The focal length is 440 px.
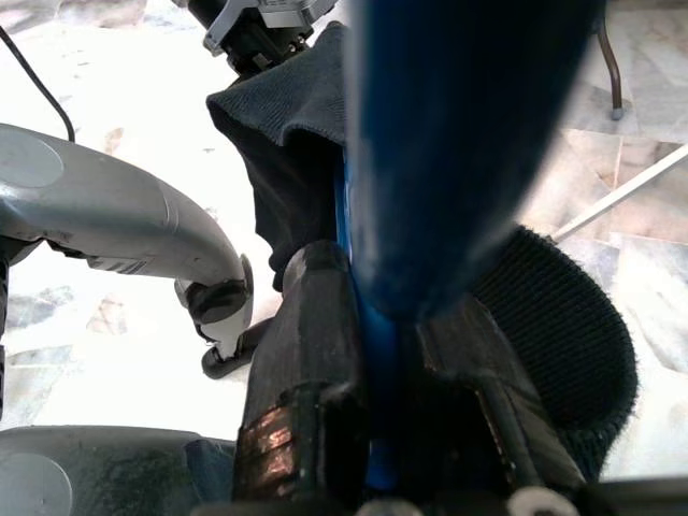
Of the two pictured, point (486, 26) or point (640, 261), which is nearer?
point (486, 26)

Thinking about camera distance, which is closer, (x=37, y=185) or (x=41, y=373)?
(x=37, y=185)

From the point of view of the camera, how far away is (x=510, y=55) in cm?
6.0

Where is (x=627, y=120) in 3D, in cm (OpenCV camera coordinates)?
(75.4, -34.9, 114.0)

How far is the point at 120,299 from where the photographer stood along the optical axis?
1.100 metres

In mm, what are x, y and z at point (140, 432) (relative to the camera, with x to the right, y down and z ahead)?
(-129, 115, 276)

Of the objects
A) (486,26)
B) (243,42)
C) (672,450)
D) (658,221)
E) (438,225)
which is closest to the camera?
(486,26)

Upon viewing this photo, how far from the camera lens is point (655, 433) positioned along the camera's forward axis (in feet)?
2.635

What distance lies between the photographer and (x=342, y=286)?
7.6cm

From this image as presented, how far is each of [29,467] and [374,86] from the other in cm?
29.6

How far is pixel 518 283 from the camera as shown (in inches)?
3.61

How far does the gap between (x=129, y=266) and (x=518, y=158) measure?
1.272 feet

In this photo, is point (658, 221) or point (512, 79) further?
point (658, 221)

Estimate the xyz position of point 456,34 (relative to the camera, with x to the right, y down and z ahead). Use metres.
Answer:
(0.016, -0.031, 0.061)

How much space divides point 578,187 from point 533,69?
1.135 m

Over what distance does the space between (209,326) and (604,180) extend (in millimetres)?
979

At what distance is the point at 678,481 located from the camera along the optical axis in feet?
0.202

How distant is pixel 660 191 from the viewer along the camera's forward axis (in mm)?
1019

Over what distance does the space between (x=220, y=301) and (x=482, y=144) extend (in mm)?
516

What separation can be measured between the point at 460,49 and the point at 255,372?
0.059 meters

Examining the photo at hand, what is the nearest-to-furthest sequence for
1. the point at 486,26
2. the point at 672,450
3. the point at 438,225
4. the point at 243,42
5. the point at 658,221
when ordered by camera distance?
the point at 486,26, the point at 438,225, the point at 243,42, the point at 672,450, the point at 658,221

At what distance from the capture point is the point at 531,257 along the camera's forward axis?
9.1 centimetres

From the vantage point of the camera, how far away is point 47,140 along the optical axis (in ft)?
1.028
